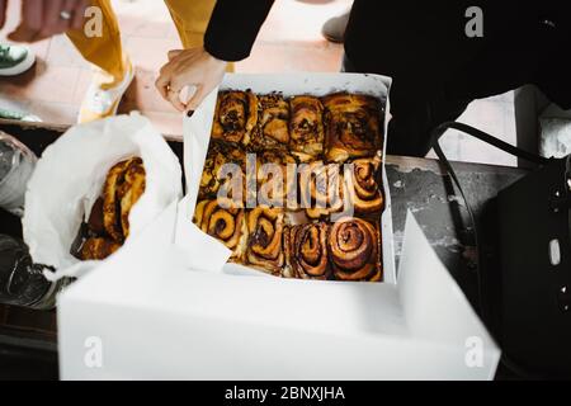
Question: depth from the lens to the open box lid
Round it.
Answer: Roughly 56cm from the viewpoint.

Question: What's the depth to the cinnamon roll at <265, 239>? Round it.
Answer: Approximately 80cm.

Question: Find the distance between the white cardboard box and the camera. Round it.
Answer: Looks like 79cm.

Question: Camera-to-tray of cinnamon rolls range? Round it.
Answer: Somewhere near 84cm.

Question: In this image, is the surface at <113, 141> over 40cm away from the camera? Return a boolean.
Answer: True

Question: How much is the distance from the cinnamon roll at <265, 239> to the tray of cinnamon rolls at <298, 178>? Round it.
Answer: I'd say 10cm.

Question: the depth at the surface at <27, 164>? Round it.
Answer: That's 76cm.

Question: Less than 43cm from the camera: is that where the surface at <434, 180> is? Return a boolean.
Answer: False

